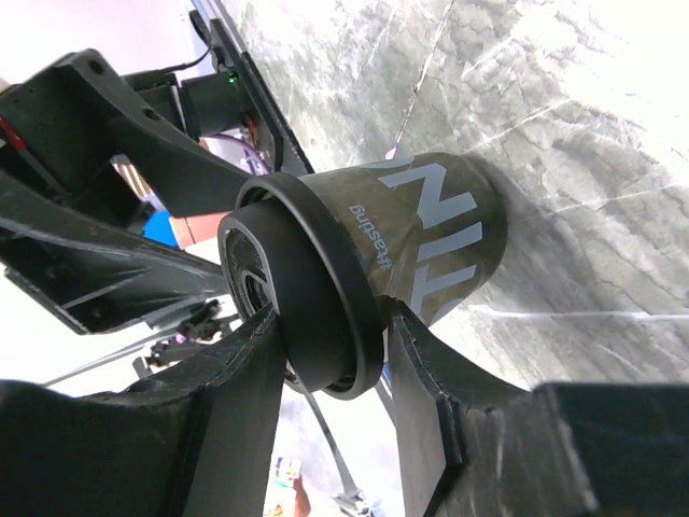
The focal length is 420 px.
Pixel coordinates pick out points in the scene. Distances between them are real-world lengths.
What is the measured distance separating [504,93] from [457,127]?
0.032 metres

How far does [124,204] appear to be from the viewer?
0.251 meters

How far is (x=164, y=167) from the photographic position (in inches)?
9.42

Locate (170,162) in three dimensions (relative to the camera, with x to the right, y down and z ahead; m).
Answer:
(-0.102, -0.053, 0.235)

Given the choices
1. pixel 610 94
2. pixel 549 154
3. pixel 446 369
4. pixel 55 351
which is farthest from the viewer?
pixel 55 351

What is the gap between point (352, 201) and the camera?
14.1cm

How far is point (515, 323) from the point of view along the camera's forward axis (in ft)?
0.665

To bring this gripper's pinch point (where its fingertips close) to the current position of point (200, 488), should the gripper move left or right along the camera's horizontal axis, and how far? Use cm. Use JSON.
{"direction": "left", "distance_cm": 1.9}

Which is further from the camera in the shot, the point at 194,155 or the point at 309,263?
the point at 194,155

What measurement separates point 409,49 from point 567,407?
0.661 ft

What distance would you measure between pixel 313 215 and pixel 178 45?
74.2cm

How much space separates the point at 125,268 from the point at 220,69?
39.0 cm

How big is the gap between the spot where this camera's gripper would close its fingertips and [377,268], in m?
0.025

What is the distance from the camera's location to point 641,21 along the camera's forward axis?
111 mm

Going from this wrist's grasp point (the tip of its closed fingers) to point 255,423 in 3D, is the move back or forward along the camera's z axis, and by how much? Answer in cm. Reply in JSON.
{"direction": "back", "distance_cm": 5.4}

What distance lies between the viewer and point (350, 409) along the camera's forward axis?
0.587 metres

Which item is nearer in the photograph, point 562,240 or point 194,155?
point 562,240

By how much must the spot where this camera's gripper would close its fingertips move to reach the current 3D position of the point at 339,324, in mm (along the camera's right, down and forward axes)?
(1, 3, -19)

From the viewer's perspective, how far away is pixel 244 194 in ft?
0.508

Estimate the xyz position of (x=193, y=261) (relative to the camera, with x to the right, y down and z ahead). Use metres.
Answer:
(-0.071, 0.002, 0.189)

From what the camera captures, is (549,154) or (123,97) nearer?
(549,154)

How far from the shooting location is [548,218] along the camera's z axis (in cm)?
16.2

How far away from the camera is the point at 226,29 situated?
47.8 centimetres

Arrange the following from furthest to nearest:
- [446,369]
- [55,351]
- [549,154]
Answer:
[55,351] → [549,154] → [446,369]

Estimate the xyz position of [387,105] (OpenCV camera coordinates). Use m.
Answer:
(0.019, -0.084, 0.236)

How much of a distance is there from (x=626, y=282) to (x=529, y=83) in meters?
0.076

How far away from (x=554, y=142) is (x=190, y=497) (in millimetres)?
149
